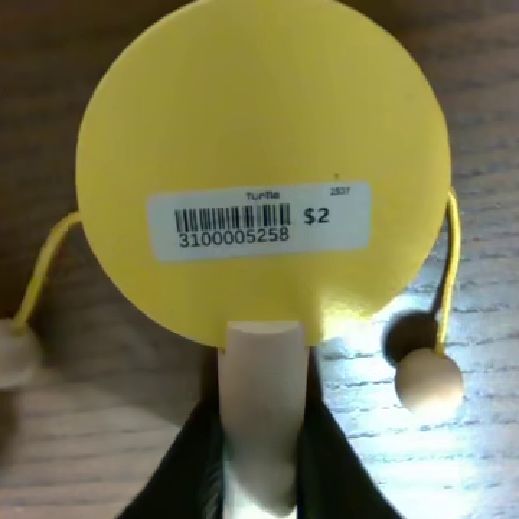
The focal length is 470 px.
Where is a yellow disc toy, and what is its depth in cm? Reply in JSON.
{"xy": [263, 153], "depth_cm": 6.0}
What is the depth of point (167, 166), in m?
0.060
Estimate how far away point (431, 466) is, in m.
0.101
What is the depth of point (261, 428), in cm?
7.6
